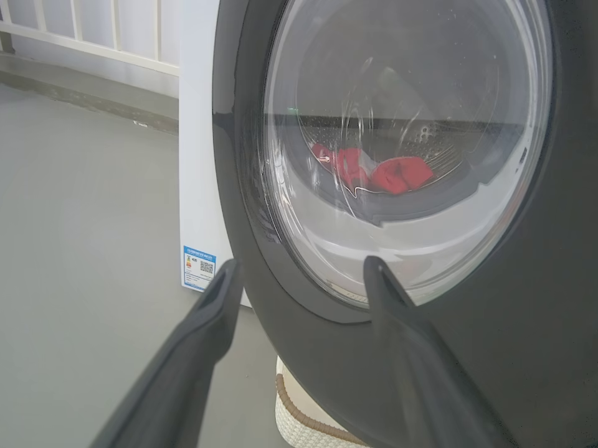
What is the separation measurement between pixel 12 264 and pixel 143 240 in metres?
0.262

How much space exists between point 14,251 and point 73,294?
20.3 centimetres

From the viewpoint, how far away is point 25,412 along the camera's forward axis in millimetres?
435

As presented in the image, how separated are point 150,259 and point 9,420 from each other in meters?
0.370

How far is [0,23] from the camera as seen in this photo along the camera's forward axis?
1027mm

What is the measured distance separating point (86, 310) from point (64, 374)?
131 millimetres

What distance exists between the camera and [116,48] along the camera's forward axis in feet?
3.490

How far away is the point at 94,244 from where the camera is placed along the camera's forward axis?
0.730 m

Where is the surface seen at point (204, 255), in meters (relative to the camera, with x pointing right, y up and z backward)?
(-0.184, -0.062, -0.594)

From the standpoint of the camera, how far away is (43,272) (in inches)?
25.07

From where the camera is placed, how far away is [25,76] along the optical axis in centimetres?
108.3

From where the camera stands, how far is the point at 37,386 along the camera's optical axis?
46.7cm

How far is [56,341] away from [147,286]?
0.599ft

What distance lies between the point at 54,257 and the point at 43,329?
0.647ft

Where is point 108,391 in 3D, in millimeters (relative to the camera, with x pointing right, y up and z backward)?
(-307, -269, -485)

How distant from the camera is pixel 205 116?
0.431 meters

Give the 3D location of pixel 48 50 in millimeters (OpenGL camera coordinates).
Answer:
(-968, 670, -1117)

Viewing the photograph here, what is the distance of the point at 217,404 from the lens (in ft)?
1.661
